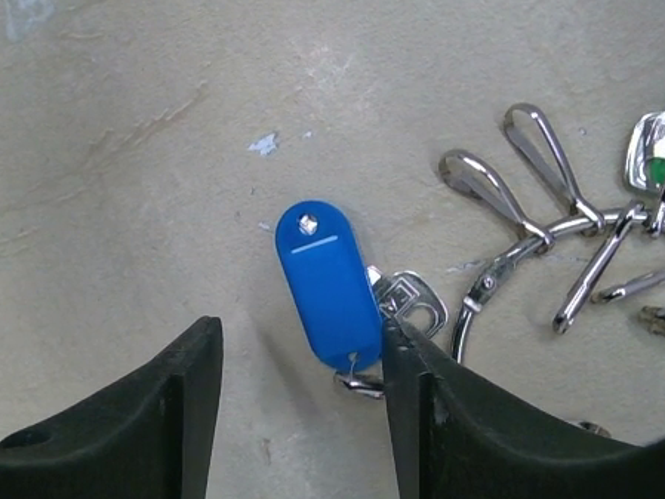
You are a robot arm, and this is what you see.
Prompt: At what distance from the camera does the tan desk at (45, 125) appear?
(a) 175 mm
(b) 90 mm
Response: (a)

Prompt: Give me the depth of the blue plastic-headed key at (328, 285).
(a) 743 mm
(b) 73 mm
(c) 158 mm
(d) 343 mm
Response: (c)

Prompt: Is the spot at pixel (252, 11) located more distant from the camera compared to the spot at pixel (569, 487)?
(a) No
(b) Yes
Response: (b)

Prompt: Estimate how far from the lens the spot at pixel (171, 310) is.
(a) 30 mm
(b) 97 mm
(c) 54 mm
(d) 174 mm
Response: (d)

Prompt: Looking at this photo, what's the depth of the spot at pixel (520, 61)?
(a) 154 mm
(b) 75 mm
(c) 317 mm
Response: (a)

